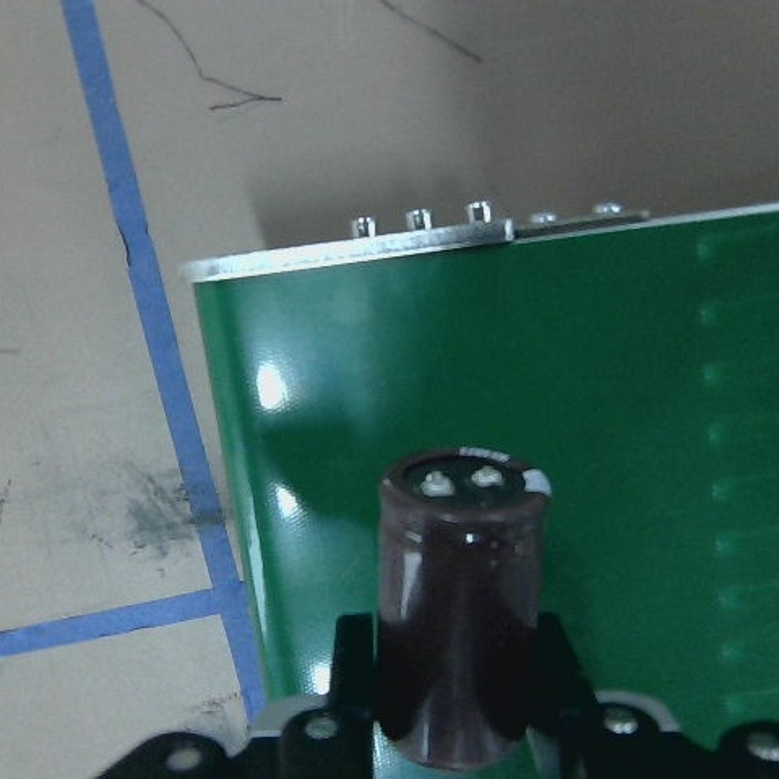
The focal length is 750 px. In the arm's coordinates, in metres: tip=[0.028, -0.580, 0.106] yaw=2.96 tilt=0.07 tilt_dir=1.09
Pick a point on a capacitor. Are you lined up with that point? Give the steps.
Capacitor: at (460, 601)
Going straight down, the gripper lands at: (445, 661)
Error right in the image ≈ 0.001 m
Error up in the image ≈ 0.026 m
Image right, in the arm's axes = (cos(yaw), sin(yaw)) = (cos(2.96), sin(2.96)) = (-0.984, 0.181)
Image up, in the arm's axes = (-sin(yaw), cos(yaw)) = (-0.181, -0.984)
Move = error right × image right + error up × image up = 0.001 × (-0.984, 0.181) + 0.026 × (-0.181, -0.984) = (-0.006, -0.025) m
New position = tip + move = (0.028, -0.580) + (-0.006, -0.025) = (0.022, -0.605) m
Distance to move = √((-0.006)² + (-0.025)²) = 0.026 m
Lined up (within 0.02 m)? 0.026 ≥ 0.02, so no
